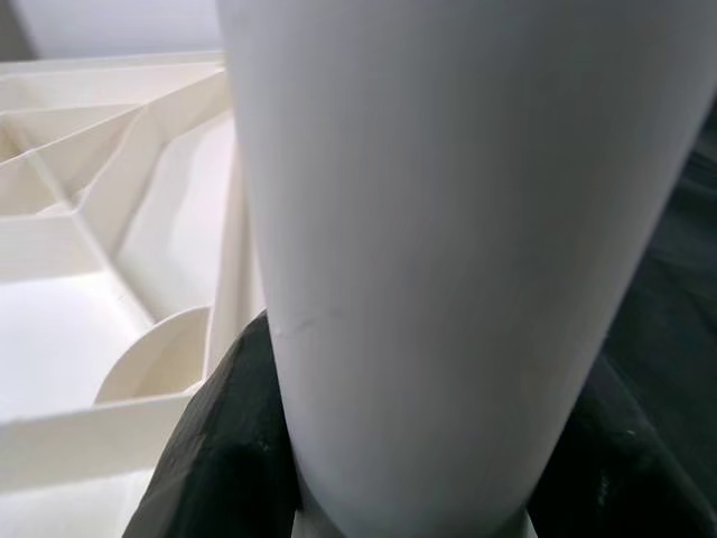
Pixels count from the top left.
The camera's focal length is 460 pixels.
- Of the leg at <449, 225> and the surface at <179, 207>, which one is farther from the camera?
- the surface at <179, 207>
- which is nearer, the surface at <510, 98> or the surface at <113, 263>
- the surface at <510, 98>
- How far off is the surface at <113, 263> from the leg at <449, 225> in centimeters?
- 19.9cm
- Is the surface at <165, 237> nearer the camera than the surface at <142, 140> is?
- yes
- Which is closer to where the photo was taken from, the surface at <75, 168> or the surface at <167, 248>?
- the surface at <167, 248>
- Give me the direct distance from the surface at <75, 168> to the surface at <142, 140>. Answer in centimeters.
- 5.0cm
